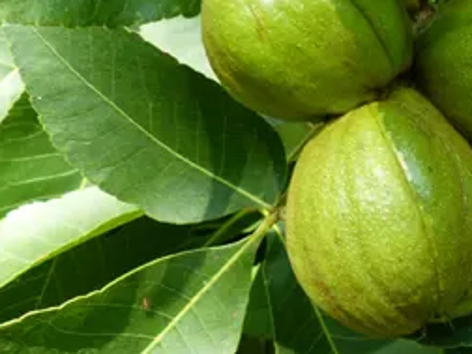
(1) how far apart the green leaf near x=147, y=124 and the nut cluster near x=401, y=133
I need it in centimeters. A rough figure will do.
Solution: roughly 5 centimeters
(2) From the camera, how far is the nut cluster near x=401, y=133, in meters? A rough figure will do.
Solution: roughly 0.25 meters
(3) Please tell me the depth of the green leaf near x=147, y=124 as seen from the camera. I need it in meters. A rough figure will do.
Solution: roughly 0.27 meters
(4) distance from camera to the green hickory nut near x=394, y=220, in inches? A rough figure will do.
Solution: roughly 9 inches
